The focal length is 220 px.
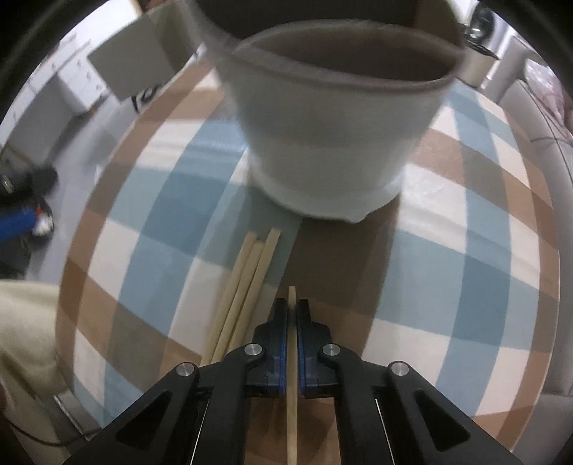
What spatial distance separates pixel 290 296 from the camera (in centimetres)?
15.2

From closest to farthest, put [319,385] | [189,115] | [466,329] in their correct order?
1. [319,385]
2. [466,329]
3. [189,115]

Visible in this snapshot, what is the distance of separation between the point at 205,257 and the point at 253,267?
42 millimetres

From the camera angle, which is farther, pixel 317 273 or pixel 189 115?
pixel 189 115

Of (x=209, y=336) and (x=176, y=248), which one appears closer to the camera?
(x=209, y=336)

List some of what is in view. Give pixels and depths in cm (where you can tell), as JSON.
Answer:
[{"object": "grey utensil holder", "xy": [333, 143]}, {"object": "checked tabletop", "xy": [466, 250], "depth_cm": 15.3}]

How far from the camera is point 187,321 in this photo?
0.507 ft

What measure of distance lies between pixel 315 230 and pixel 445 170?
0.502ft

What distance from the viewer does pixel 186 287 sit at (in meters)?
0.162

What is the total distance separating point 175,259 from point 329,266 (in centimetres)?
12.6

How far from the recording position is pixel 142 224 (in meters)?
0.180

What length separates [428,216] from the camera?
0.163m

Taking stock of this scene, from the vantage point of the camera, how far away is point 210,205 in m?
0.178

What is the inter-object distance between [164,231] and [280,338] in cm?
15.1

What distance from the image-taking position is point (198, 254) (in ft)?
0.551

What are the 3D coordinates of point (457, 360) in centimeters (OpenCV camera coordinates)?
(14.0, 9.4, 13.0)

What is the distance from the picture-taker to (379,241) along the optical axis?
161 millimetres

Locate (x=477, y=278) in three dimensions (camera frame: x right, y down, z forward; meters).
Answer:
(0.166, 0.027, 0.146)
